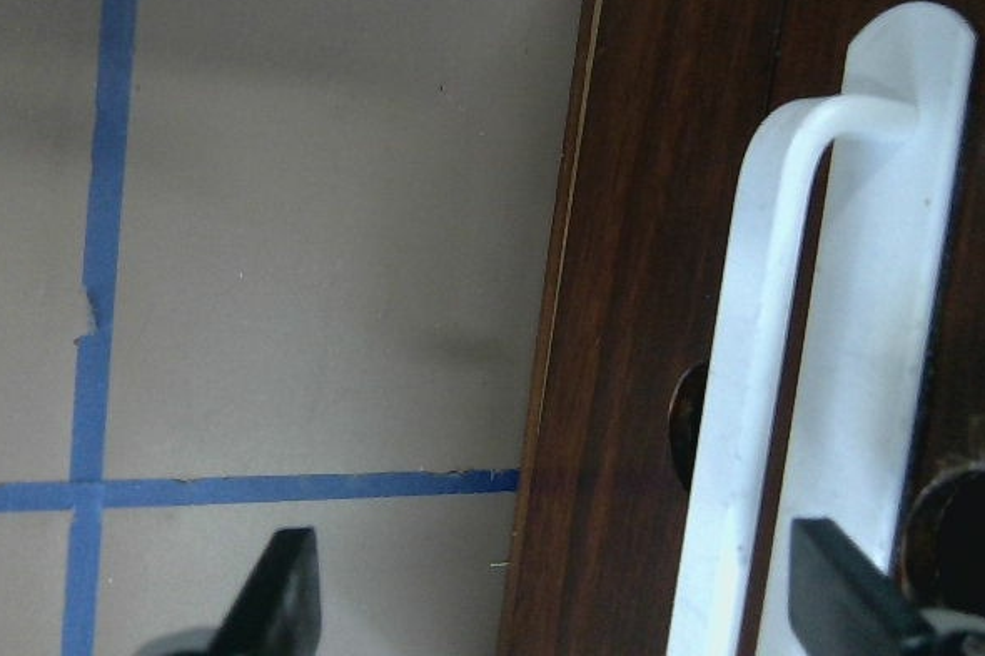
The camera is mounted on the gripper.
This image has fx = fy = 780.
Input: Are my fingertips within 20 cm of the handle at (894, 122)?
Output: yes
